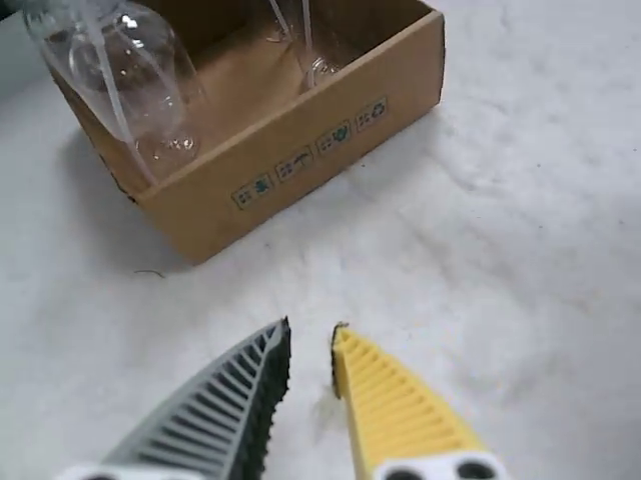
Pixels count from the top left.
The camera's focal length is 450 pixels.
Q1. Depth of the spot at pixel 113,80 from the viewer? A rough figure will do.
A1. about 160 millimeters

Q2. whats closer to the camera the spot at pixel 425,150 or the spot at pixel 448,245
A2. the spot at pixel 448,245

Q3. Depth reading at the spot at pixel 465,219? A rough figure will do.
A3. about 187 millimeters

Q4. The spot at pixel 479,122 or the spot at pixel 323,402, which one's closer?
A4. the spot at pixel 323,402

